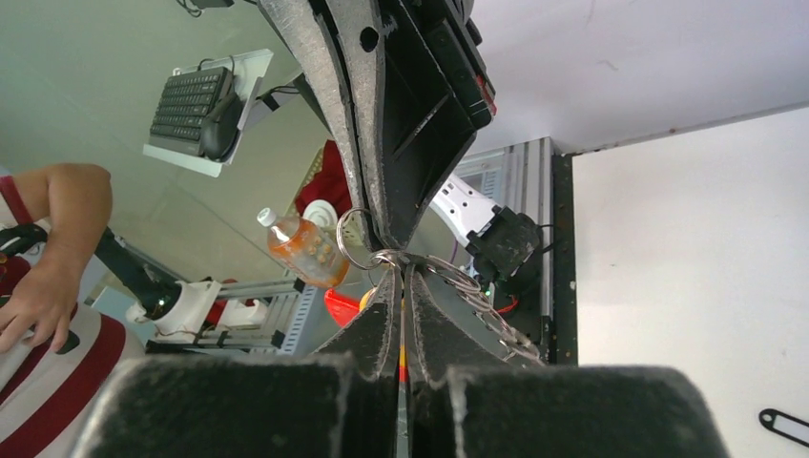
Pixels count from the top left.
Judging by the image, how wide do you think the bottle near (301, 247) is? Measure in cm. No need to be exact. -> That'd be about 9 cm.
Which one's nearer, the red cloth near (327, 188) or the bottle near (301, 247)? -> The bottle, it seems.
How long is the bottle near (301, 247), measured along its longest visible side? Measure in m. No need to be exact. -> I make the bottle near (301, 247) about 0.20 m.
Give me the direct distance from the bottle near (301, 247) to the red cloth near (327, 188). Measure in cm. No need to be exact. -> Around 24 cm.
